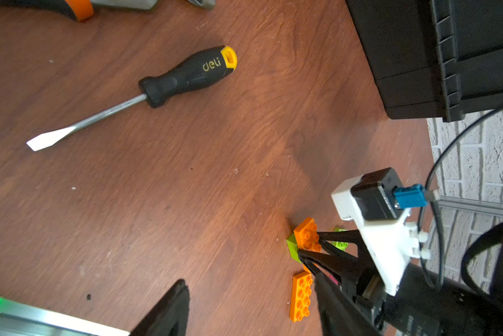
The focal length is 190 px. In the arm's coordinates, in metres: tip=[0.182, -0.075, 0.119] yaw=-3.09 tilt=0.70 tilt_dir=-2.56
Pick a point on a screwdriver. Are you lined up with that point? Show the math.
Screwdriver: pixel (212, 63)
Spot straight below the gripper: (185, 214)
Gap right in the picture ≈ 0.023 m
Gap up in the picture ≈ 0.130 m
Picture right, in the arm's axes = (cos(yaw), sin(yaw)) = (cos(-3.09), sin(-3.09)) = (-0.999, -0.052)
Picture up, in the arm's axes = (-sin(yaw), cos(yaw)) = (0.052, -0.999)
Move = gap right × picture right + gap up × picture up = 0.023 × (-0.999, -0.052) + 0.130 × (0.052, -0.999) = (-0.016, -0.131) m
New position = tip + move = (0.182, -0.075) + (-0.016, -0.131) = (0.166, -0.206) m
Distance to move = √((-0.016)² + (-0.131)²) = 0.132 m
Lined up (within 0.02 m)? 0.132 ≥ 0.02, so no
